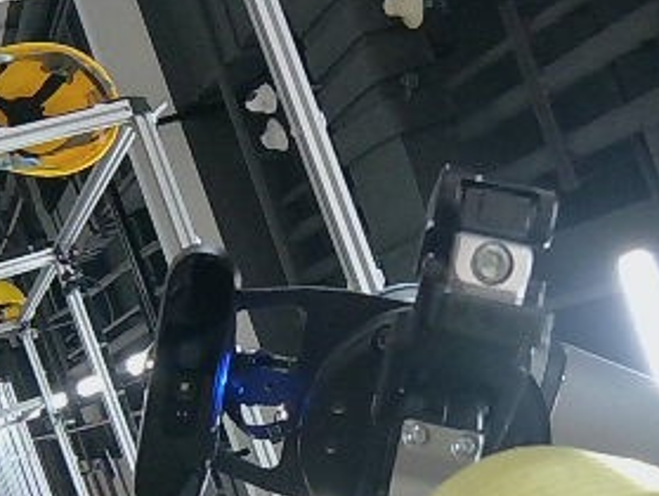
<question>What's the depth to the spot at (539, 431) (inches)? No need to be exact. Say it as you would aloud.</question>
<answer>Twelve inches.</answer>
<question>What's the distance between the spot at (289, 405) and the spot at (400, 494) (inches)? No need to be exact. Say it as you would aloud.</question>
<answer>Three inches.</answer>
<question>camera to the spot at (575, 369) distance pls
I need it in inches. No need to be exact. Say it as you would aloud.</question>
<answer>Seventeen inches.</answer>
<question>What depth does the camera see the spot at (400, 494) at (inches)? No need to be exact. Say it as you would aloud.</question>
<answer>Eleven inches.</answer>
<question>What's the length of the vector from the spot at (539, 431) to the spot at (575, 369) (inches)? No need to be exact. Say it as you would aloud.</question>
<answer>Five inches.</answer>
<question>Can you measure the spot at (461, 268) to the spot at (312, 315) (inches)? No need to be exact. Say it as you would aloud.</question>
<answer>Three inches.</answer>
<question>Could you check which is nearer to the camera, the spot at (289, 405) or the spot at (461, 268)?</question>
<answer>The spot at (461, 268).</answer>
